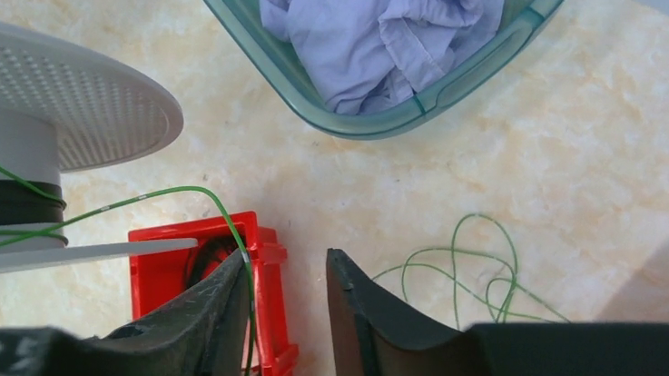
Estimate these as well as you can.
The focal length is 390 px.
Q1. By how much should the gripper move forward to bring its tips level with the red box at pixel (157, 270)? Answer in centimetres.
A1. About 10.1 cm.

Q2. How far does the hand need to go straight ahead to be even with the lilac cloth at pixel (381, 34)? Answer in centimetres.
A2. About 23.7 cm.

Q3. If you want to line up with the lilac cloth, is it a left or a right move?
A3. Right.

